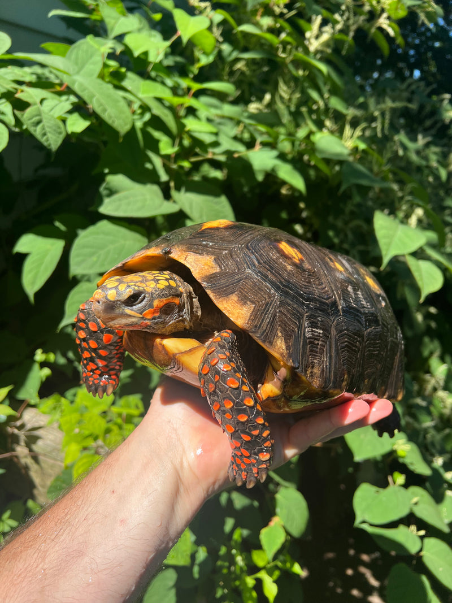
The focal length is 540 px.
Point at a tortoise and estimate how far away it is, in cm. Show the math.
Pixel: (246, 329)
Edge pixels: (82, 304), (400, 355)
Span in pixels = √((400 - 82)² + (355 - 304)²) = 322 px
Physical span ≈ 24.0 cm
Distance from the camera = focal length × physical span / span in pixels = 540 × 24.0 / 322 = 40.2 cm
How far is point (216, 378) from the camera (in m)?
0.360
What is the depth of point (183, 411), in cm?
43.5
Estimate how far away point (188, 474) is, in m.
0.413
